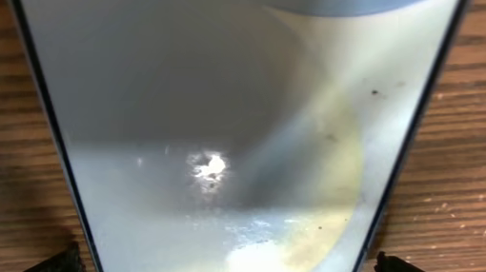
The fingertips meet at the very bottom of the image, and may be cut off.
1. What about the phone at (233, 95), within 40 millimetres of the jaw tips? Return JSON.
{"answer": false}
